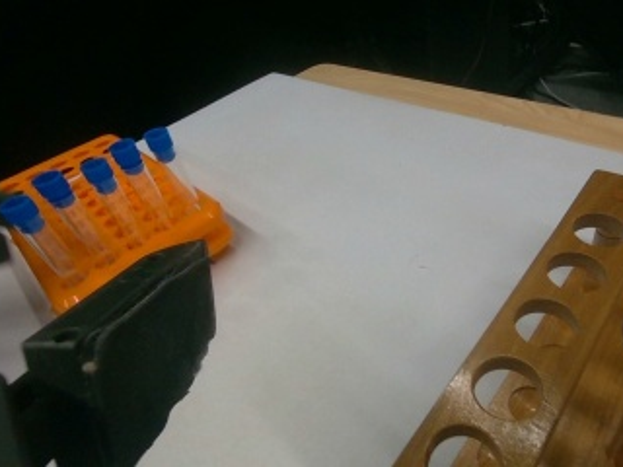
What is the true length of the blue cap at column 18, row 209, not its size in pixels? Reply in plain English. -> Approximately 2.5 centimeters.
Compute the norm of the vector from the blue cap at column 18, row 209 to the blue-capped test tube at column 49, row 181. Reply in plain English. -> I get 2.3 centimeters.
